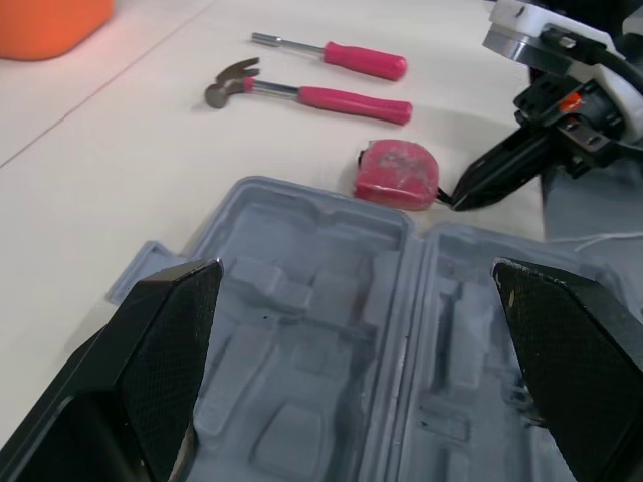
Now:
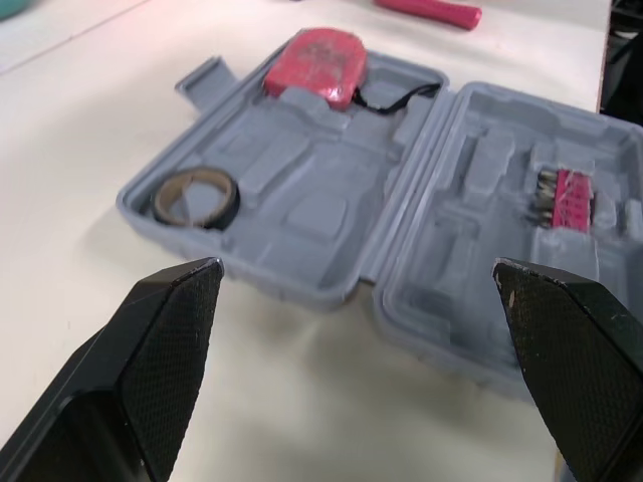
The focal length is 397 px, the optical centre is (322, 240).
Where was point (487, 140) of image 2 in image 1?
[464, 304]
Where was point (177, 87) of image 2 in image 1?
[109, 297]
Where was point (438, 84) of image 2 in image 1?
[403, 231]
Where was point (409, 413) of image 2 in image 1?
out of view
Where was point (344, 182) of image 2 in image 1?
[316, 386]
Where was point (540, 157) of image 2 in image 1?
hidden
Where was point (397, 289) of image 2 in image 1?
out of view
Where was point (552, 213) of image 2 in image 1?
hidden
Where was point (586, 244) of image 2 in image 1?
hidden
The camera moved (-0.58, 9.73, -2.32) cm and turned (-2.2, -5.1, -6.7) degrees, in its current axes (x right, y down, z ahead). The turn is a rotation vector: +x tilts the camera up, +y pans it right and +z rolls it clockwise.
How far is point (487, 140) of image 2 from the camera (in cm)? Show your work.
In image 1: (464, 304)
Lens distortion: small
Corrected for the turn = (464, 304) rotated by (2.2, 5.1, 6.7) degrees = (496, 309)
Parallax in y = 309 - 140 = 169 px
Pixels from centre = 309 - 240 = 69 px
Depth = (focal length * move down - pixels from centre * move ahead) / parallax = (397 * 9.73 - 69 * (-2.32)) / 169 = (3862.81 - (-160.08)) / 169 = 4022.89 / 169 = 23.8 cm
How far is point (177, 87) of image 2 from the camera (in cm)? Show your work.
In image 1: (109, 297)
Lens distortion: small
Corrected for the turn = (109, 297) rotated by (2.2, 5.1, 6.7) degrees = (149, 257)
Parallax in y = 257 - 87 = 170 px
Pixels from centre = 257 - 240 = 17 px
Depth = (focal length * move down - pixels from centre * move ahead) / parallax = (397 * 9.73 - 17 * (-2.32)) / 170 = (3862.81 - (-39.44)) / 170 = 3902.25 / 170 = 23.0 cm
